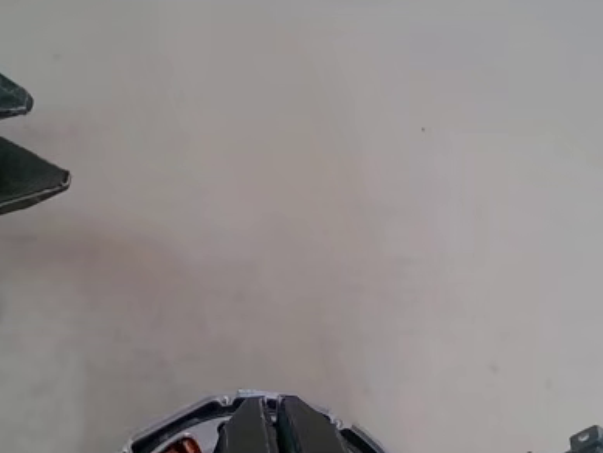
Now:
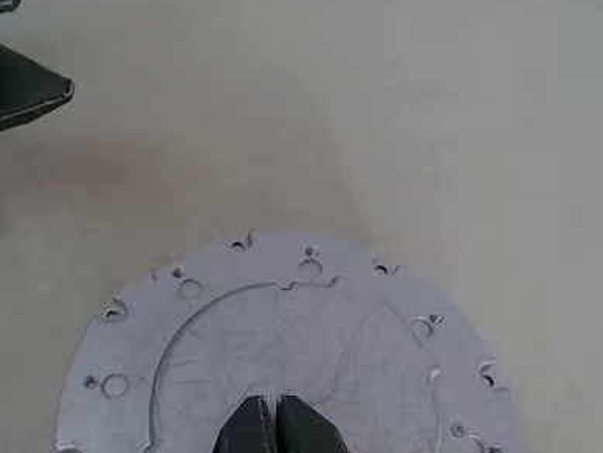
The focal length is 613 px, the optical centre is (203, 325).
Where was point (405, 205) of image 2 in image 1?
[363, 312]
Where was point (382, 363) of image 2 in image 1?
out of view
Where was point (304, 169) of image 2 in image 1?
[276, 271]
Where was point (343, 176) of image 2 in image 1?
[310, 280]
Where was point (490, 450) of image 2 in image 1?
out of view
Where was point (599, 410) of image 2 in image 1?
out of view
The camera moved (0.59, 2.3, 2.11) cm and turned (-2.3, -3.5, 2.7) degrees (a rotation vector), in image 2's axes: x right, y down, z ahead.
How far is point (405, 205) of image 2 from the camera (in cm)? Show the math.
Same point in image 1: (363, 312)
Lens distortion: small
Without the rotation = (363, 312) rotated by (2.3, 3.5, -2.7) degrees = (403, 278)
Parallax in y = 278 - 205 = 73 px
Pixels from centre = 278 - 325 = -47 px
Depth = (focal length * move down - pixels from centre * move ahead) / parallax = (613 * 2.3 - (-47) * 2.11) / 73 = (1409.9 - (-99.17)) / 73 = 1509.07 / 73 = 20.7 cm
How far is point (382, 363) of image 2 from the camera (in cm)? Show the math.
Same point in image 1: out of view, so can't triangulate
Estimated depth: about 11.4 cm
